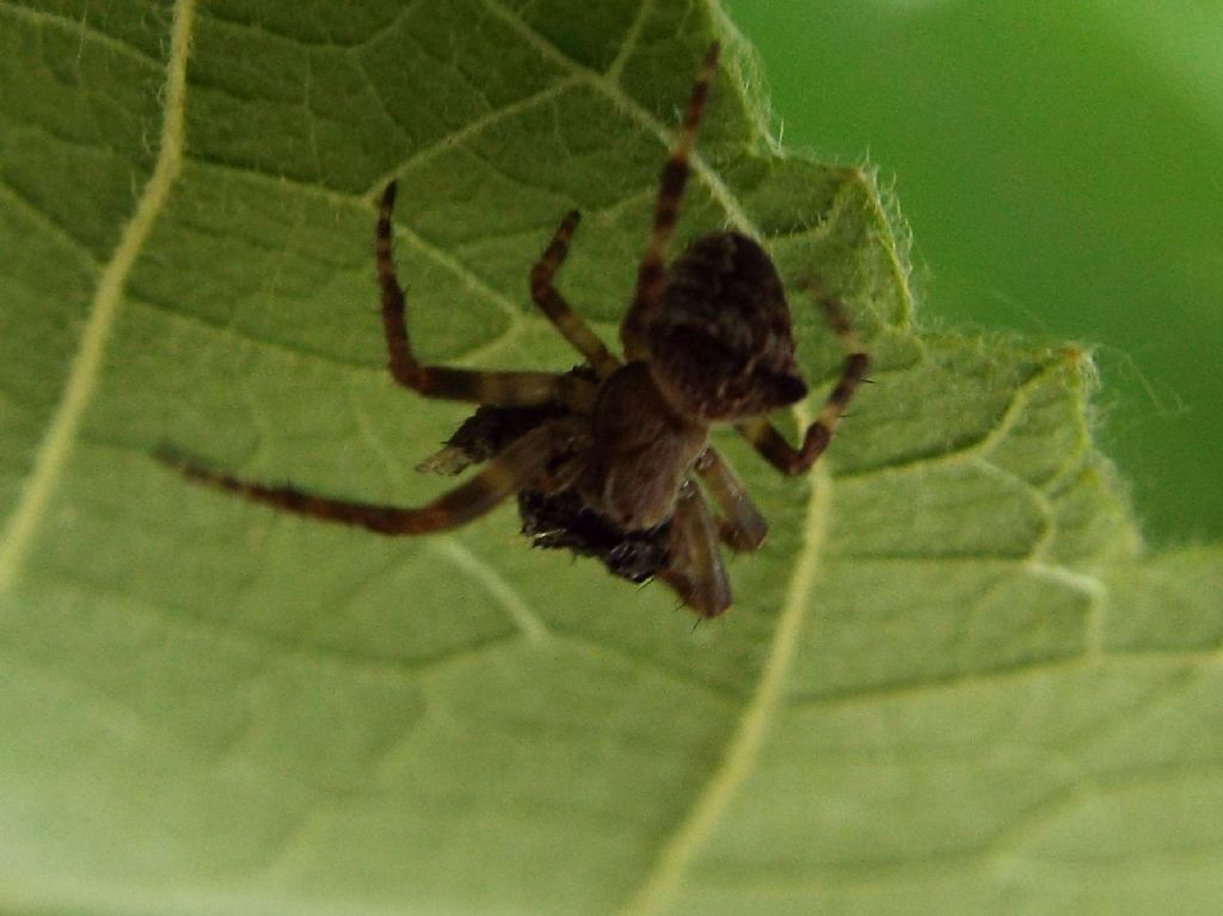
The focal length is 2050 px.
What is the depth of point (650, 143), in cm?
4.1
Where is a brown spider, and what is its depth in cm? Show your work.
Pixel: (620, 411)
Edge pixels: (200, 479), (846, 318)
Apparent span = √((846 − 200)² + (479 − 318)²) = 666 px
Physical span ≈ 1.6 cm
Distance = focal length × physical span ÷ apparent span = 2050 × 1.6 ÷ 666 = 4.9 cm
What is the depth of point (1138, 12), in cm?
4.0
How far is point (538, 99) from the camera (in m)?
0.040
